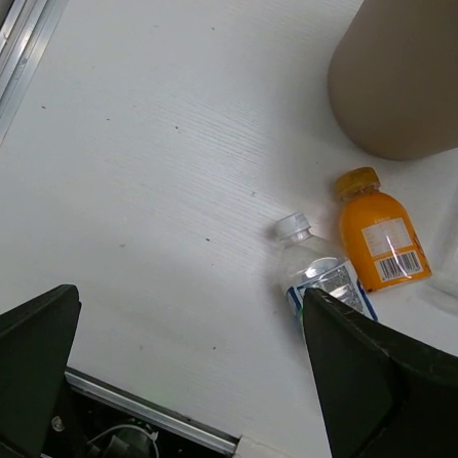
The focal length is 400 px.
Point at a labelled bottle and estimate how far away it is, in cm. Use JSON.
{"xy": [311, 262], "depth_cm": 35.8}
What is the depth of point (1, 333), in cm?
9.7
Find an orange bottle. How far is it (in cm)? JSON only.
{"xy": [380, 240], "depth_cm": 35.3}
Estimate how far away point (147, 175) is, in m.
0.412
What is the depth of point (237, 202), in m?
0.414
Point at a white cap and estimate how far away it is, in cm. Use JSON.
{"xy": [296, 223], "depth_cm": 37.2}
